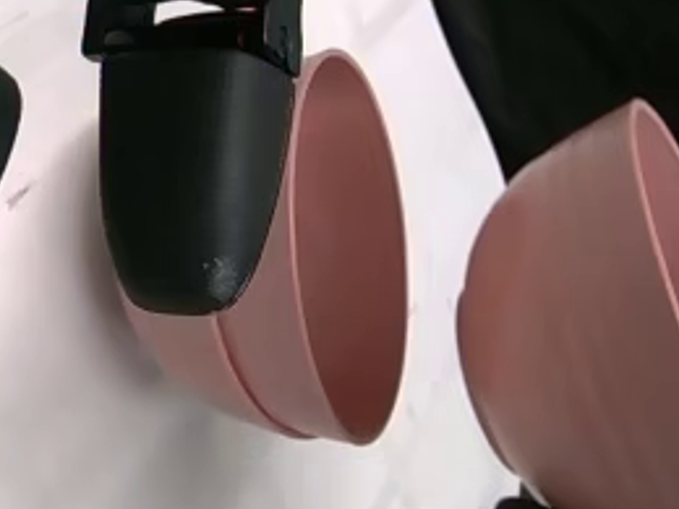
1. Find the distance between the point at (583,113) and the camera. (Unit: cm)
99.6
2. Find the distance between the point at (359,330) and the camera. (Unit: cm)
36.2
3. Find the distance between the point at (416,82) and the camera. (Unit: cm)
55.6
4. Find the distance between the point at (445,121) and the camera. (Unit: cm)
59.1
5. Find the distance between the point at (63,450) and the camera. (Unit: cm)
31.0
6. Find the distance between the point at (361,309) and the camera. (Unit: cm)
36.6
